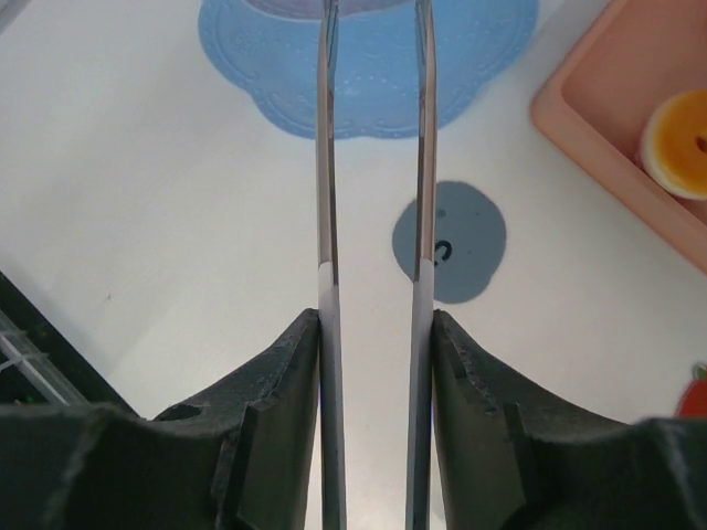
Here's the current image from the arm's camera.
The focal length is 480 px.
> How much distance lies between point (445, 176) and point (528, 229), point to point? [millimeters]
Approximately 73 millimeters.
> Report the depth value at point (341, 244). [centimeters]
36.7 centimeters, roughly.
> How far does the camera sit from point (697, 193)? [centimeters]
The depth is 28.3 centimeters.
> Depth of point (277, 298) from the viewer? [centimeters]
It's about 37.3 centimeters away.
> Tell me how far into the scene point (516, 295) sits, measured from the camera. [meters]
It's 0.345 meters away.
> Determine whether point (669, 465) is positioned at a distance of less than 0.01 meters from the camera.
No
